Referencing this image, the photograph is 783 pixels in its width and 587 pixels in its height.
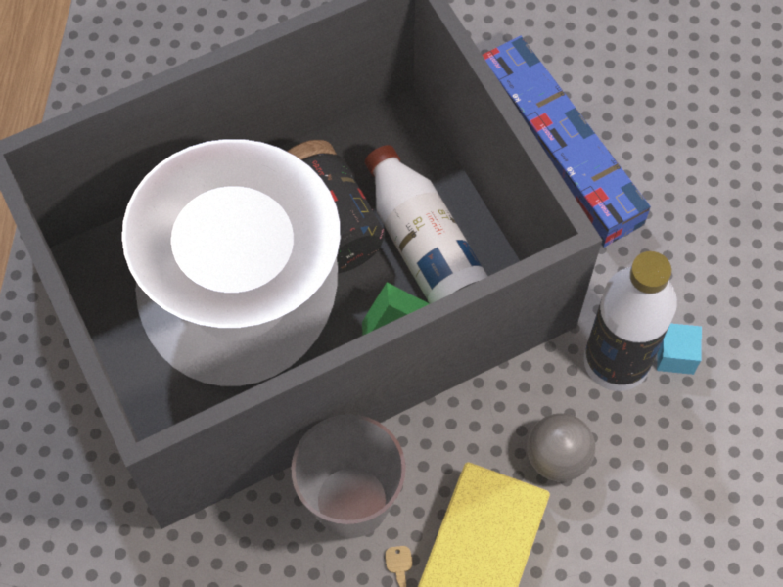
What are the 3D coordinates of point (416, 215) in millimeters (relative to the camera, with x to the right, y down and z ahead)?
(22, -68, 1227)

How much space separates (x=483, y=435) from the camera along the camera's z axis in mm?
1204

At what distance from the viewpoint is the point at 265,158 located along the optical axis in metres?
1.176

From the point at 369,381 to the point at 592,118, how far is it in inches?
15.30

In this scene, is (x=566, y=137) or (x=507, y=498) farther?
(x=566, y=137)

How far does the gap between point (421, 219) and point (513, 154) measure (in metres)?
0.113

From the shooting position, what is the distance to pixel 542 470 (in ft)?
3.789

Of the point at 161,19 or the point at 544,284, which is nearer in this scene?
the point at 544,284

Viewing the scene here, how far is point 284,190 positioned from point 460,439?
0.260 metres

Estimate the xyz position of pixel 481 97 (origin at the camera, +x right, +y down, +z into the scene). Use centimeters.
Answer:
(7.5, -16.3, 117.1)

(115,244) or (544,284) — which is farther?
(115,244)

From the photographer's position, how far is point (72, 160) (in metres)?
1.179

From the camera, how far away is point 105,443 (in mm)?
1202

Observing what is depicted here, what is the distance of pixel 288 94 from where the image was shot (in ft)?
4.107

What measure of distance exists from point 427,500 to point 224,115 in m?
0.377

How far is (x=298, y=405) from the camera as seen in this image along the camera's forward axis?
1078 millimetres

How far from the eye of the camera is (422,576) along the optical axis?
1.123m
